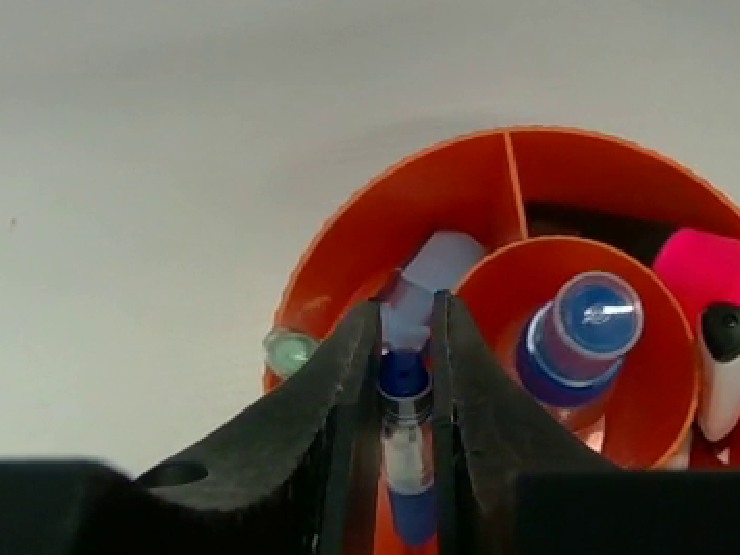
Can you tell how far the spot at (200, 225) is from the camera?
Approximately 33.2 centimeters
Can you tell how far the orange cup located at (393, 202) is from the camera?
Approximately 23.9 centimeters
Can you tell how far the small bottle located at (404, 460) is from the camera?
Approximately 14.2 centimeters
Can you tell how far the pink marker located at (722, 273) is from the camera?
Approximately 19.8 centimeters
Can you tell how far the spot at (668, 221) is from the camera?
Approximately 23.9 centimeters
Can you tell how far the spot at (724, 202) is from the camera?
Approximately 22.2 centimeters
